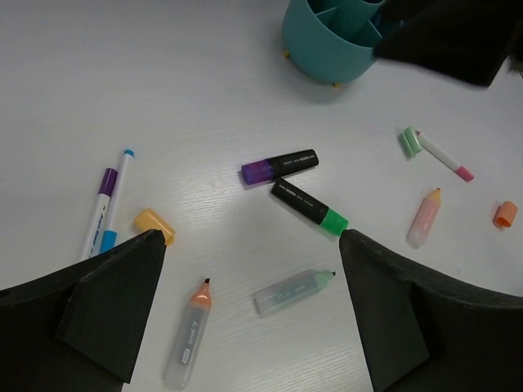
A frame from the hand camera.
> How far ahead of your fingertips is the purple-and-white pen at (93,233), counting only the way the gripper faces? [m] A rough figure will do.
0.09 m.
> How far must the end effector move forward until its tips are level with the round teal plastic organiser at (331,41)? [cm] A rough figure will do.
32 cm.
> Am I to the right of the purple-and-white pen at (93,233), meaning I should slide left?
Yes.
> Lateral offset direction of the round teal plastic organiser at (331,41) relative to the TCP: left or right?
Right.
